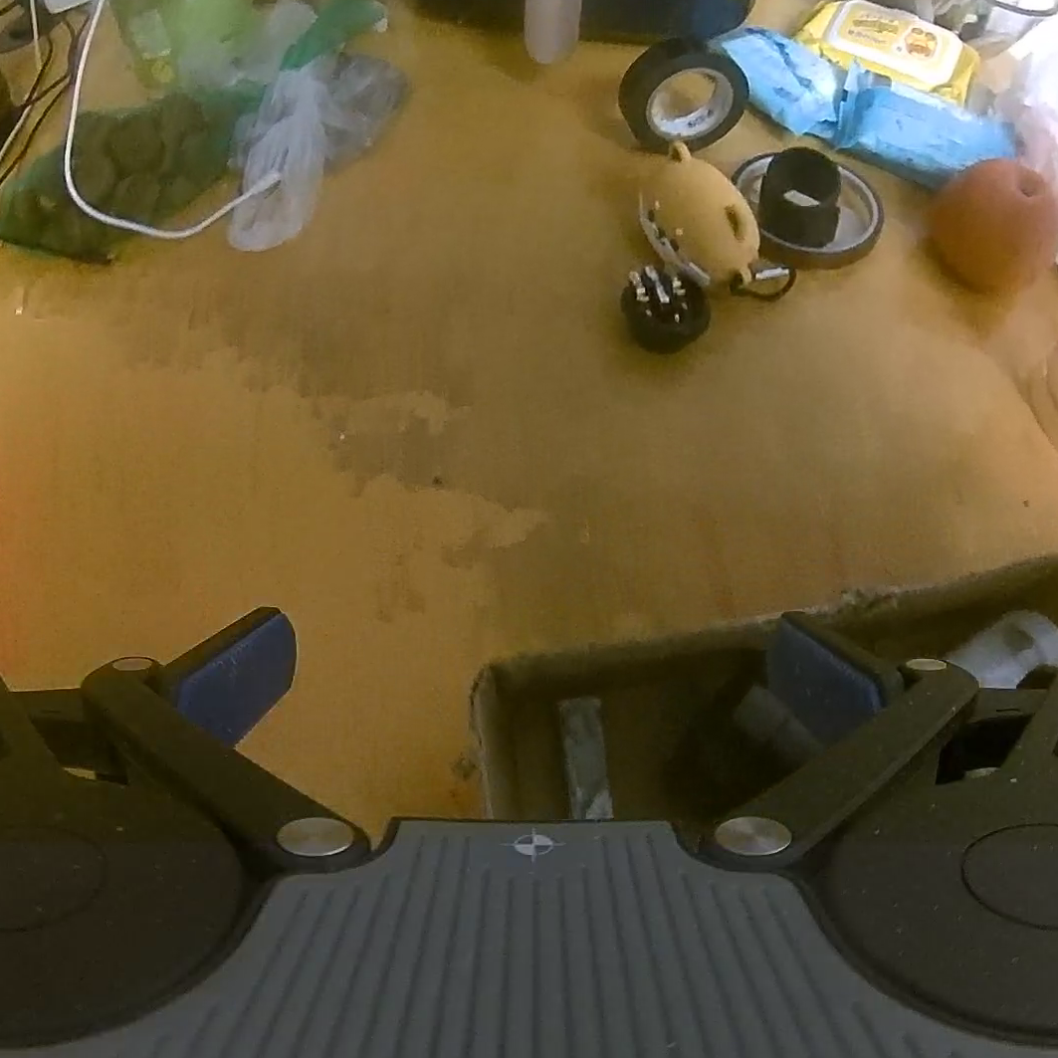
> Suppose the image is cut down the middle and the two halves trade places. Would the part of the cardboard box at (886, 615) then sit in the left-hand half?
yes
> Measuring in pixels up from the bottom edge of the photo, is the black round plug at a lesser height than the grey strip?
no
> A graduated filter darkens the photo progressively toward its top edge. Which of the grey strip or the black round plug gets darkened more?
the black round plug
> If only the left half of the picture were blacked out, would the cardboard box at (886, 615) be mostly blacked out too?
no
